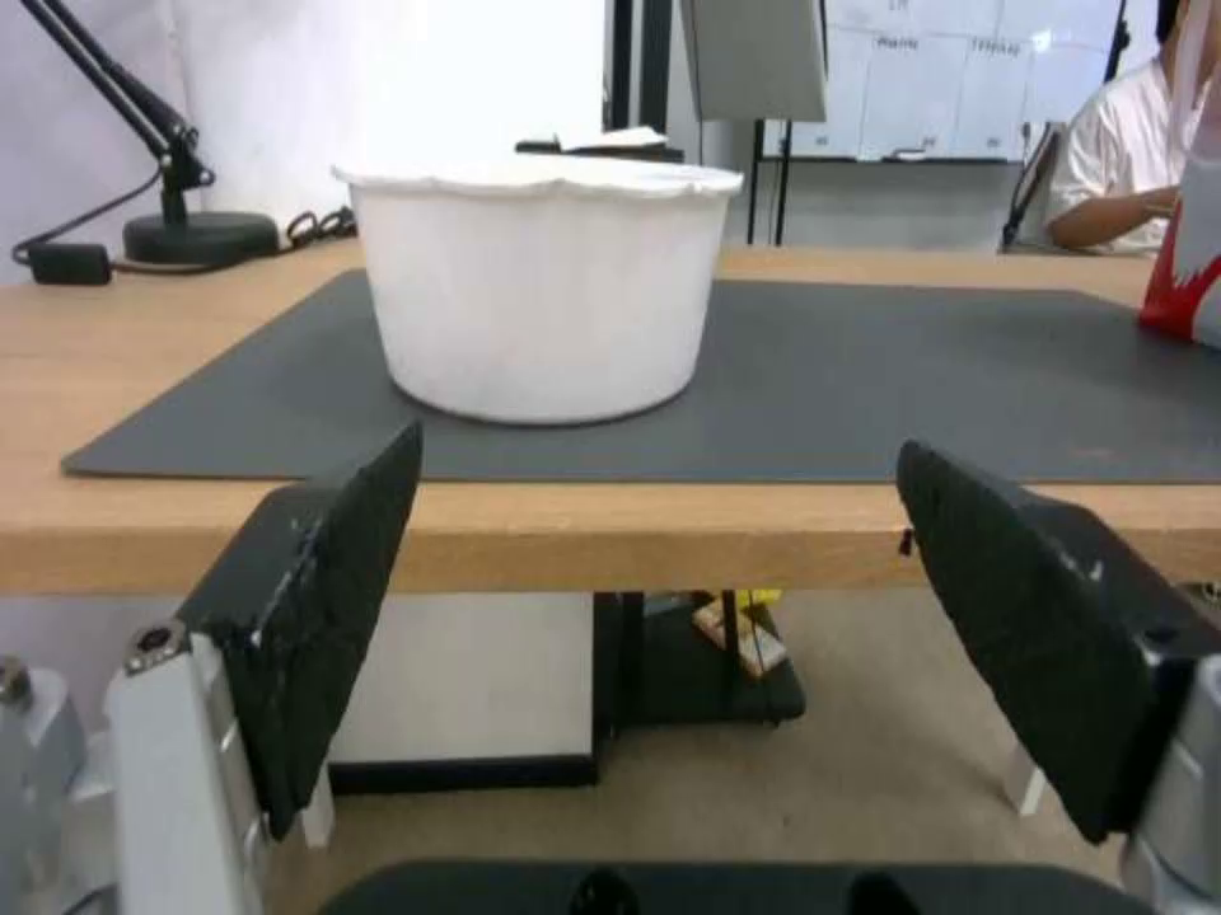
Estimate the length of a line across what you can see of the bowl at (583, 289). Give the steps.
Real size ≈ 19.0 cm
Edges: (370, 289), (710, 289)
Size in pixels = 710 - 370 = 340 px
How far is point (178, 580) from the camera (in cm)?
27.7
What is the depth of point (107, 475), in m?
0.293
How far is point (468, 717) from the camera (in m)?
1.122
